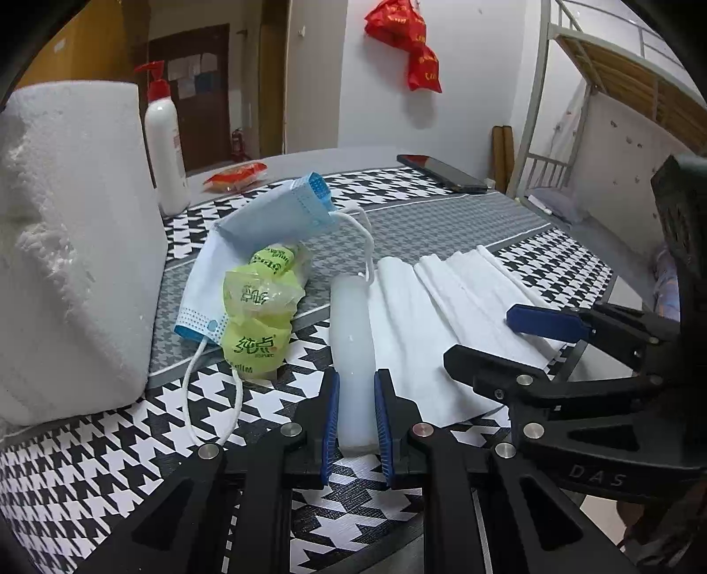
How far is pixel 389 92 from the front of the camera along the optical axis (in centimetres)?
108.2

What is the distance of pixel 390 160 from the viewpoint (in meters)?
0.437

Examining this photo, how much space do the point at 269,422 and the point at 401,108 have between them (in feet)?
5.193

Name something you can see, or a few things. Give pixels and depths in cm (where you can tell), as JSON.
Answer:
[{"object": "large white foam block", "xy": [71, 247]}, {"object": "white pump bottle", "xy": [166, 146], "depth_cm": 20.2}, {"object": "white translucent soft bar", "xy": [351, 336], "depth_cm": 13.4}, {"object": "red snack packet", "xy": [237, 175], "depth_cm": 29.3}, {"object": "green tissue pack", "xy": [259, 309], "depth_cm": 11.5}, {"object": "black phone", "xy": [446, 173], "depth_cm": 37.2}]

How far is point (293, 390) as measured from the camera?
0.128 metres

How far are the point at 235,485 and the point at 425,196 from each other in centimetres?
34.8

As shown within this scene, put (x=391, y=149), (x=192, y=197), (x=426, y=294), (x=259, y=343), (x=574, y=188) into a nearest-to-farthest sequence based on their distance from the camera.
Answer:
1. (x=259, y=343)
2. (x=426, y=294)
3. (x=192, y=197)
4. (x=391, y=149)
5. (x=574, y=188)

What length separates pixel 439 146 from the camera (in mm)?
1485

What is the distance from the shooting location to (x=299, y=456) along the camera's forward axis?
0.229 ft

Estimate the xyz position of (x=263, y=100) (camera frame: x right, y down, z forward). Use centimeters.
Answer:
(-87.5, -195.6, 190.9)

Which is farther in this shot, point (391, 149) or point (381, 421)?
point (391, 149)

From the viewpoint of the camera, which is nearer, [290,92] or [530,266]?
[530,266]

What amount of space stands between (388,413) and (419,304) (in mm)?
100

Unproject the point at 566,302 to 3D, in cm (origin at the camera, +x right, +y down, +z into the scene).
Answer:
(19.1, -0.5, 19.3)

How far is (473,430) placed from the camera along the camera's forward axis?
117mm

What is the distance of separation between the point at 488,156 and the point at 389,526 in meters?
2.377

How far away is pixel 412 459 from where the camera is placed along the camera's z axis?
6.8 cm

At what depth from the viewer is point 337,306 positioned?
0.150 meters
